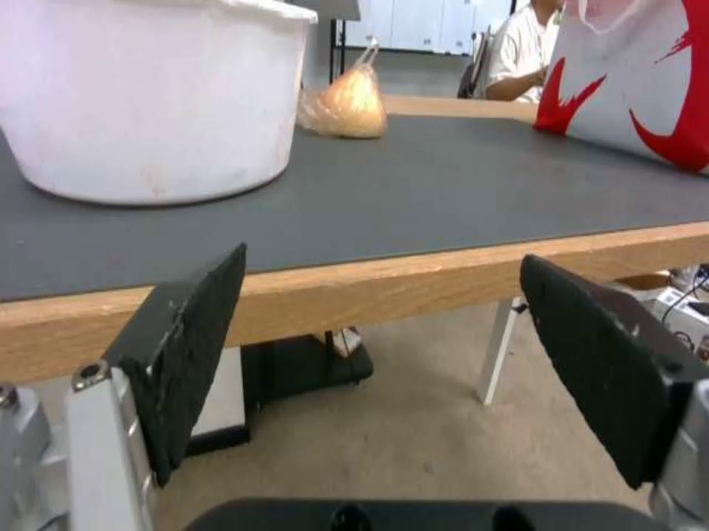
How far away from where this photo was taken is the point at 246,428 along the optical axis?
3.499 ft

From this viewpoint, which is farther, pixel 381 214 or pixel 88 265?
pixel 381 214

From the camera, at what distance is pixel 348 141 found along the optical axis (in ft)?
1.43

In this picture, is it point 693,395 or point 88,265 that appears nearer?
point 693,395

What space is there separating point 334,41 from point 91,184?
270.1cm

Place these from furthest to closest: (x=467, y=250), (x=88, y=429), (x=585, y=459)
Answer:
(x=585, y=459) > (x=467, y=250) > (x=88, y=429)

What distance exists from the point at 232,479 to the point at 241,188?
0.90 meters

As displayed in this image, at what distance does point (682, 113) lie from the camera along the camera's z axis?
1.403ft

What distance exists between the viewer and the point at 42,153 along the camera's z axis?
0.701ft

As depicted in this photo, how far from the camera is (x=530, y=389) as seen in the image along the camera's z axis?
1334mm

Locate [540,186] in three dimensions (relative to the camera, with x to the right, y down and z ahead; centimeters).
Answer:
(19.3, -6.4, 37.1)

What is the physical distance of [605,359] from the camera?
9.1 cm

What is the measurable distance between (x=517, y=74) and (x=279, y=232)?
2.17 m

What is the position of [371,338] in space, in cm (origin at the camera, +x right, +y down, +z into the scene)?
(7.2, 21.4, 147.6)

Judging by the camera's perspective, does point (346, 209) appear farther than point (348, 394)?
No

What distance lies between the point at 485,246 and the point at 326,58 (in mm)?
2932

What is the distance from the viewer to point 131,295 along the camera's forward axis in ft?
0.63

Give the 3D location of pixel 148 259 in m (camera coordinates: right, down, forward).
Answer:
(-0.121, -0.004, 0.210)

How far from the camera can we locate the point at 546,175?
0.40 m

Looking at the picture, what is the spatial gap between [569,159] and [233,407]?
959mm

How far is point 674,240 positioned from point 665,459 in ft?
1.04

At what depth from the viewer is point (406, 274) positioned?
239mm

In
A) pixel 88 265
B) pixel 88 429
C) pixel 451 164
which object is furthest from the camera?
pixel 451 164
